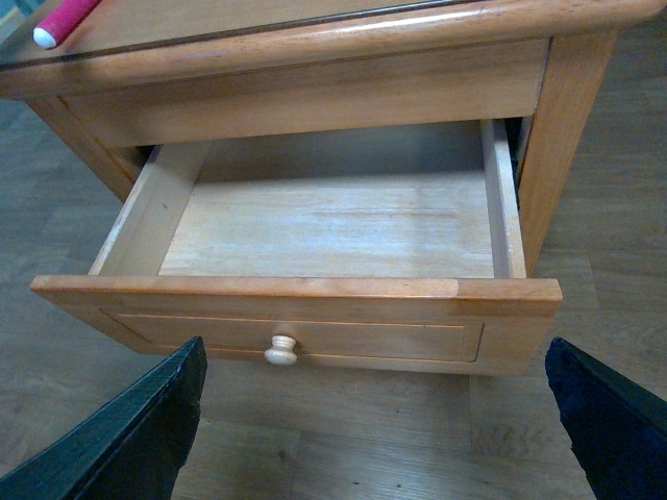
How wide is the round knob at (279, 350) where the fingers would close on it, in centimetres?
Somewhere near 2.0 cm.
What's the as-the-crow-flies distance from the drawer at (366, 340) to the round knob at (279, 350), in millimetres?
66 mm
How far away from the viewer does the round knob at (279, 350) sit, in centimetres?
The round knob at (279, 350) sits about 31.2 cm away.
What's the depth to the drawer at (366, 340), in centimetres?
Somewhere near 30.3 cm.
